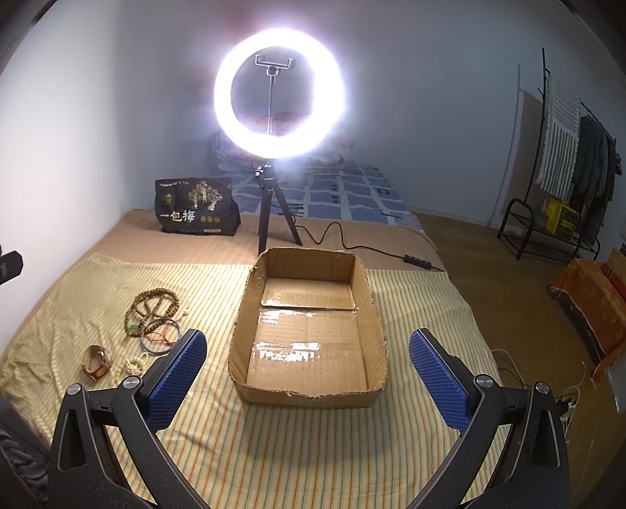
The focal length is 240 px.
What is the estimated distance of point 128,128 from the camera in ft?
1.803

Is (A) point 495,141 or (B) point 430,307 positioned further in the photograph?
(A) point 495,141

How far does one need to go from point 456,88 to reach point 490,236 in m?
1.175

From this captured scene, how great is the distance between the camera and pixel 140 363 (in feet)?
0.868

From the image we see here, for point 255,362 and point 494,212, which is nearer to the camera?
point 255,362

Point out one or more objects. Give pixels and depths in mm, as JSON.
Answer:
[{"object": "bed", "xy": [396, 248], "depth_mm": 584}]

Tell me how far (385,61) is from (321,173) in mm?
1007

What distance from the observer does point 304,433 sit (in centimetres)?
22.0

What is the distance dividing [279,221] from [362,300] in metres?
0.390

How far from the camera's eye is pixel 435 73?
113.1 centimetres

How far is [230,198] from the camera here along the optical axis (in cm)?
54.2

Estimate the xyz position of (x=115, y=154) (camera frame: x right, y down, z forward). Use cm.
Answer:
(-62.2, -34.2, 53.3)

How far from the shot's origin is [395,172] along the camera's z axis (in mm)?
1604

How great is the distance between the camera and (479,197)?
1.574 m

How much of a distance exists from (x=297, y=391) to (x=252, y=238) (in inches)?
16.02

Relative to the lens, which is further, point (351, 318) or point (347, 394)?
point (351, 318)

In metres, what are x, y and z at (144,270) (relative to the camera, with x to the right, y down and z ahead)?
(-0.358, 0.022, 0.437)

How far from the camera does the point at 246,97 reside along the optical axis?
38.2 cm
